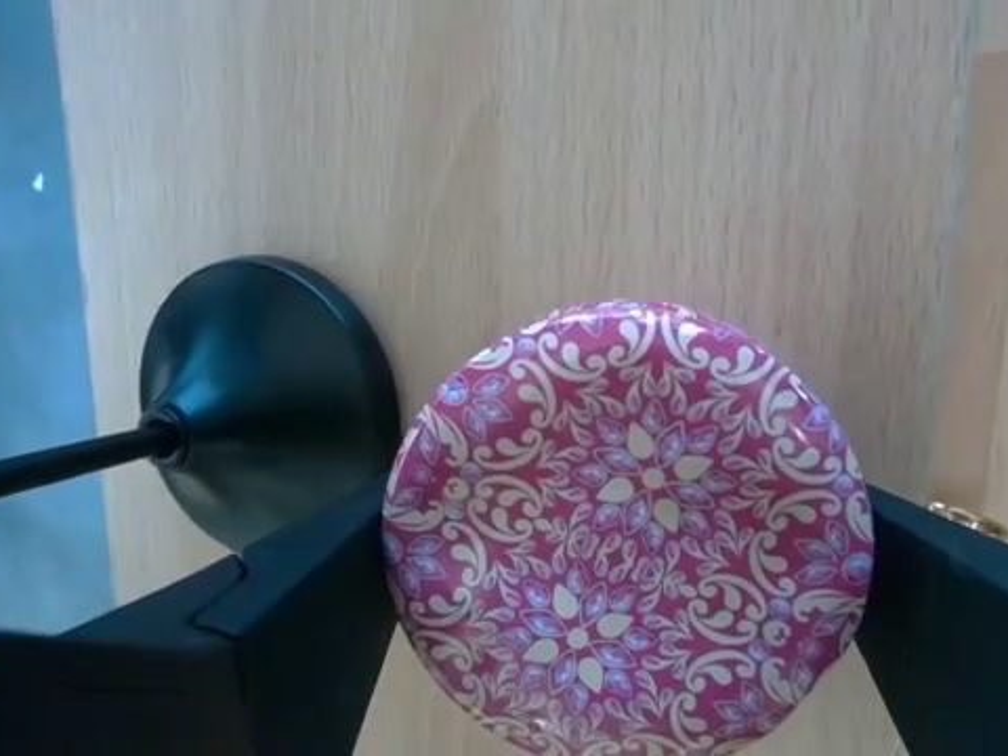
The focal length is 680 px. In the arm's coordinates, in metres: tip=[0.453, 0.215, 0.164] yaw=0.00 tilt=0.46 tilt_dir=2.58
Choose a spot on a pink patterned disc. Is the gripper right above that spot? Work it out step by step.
Pink patterned disc: pixel (624, 523)
Going straight down, the gripper lands at: (615, 503)
Error right in the image ≈ 0.008 m
Error up in the image ≈ 0.005 m (as if seen from straight overhead; perspective puts the point's pixel below the landing spot)
Image right, in the arm's axes = (cos(yaw), sin(yaw)) = (cos(0.00), sin(0.00)) = (1.000, 0.000)
Image up, in the arm's axes = (-sin(yaw), cos(yaw)) = (0.000, 1.000)
Move = error right · image right + error up · image up = 0.008 · (1.000, 0.000) + 0.005 · (0.000, 1.000) = (0.008, 0.005) m
New position = tip + move = (0.453, 0.215) + (0.008, 0.005) = (0.461, 0.220) m
Length of the move = √(0.008² + 0.005²) = 0.009 m
Lined up (within 0.02 m)? 0.009 < 0.02, so yes
